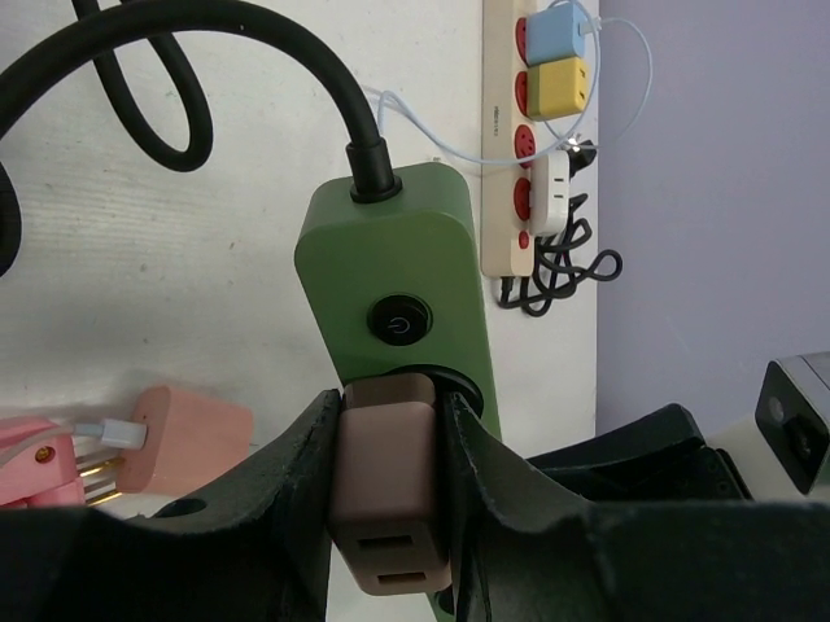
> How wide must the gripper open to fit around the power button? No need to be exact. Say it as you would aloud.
Sixteen millimetres.
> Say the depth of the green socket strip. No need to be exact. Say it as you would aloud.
One hundred twenty-two millimetres.
